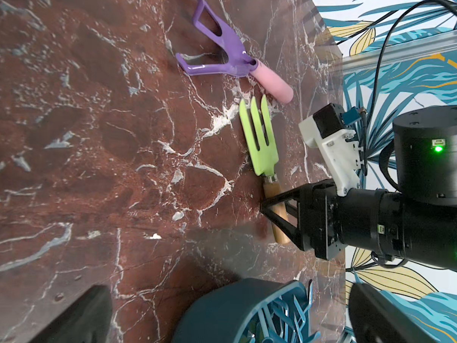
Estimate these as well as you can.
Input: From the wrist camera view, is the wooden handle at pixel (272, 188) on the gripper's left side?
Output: no
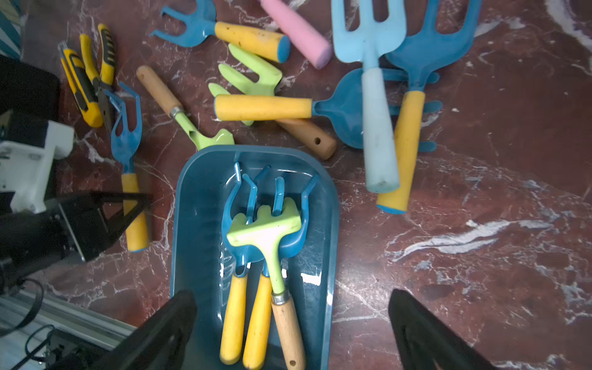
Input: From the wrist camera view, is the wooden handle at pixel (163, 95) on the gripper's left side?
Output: yes
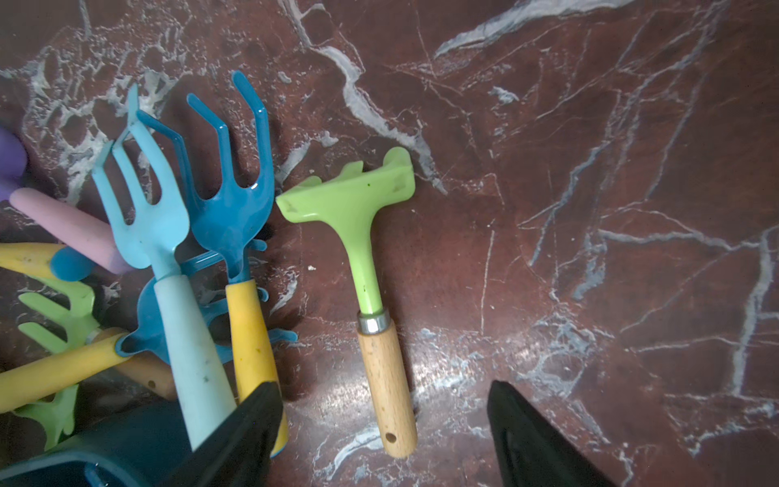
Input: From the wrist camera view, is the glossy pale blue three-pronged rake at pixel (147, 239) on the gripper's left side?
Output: yes
